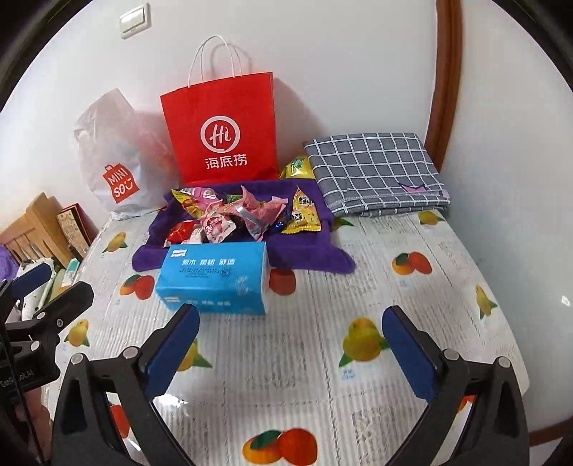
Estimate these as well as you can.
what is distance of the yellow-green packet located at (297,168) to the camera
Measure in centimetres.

48.5 cm

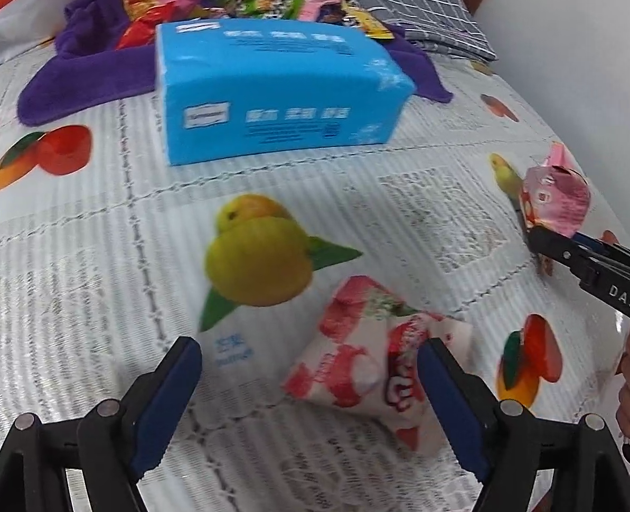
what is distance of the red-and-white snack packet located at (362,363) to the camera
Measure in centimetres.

12.0 cm

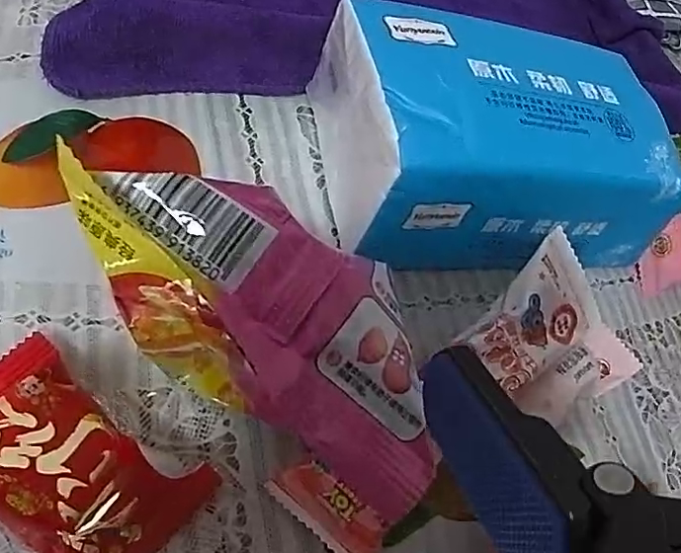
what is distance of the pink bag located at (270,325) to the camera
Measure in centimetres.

12.3 cm

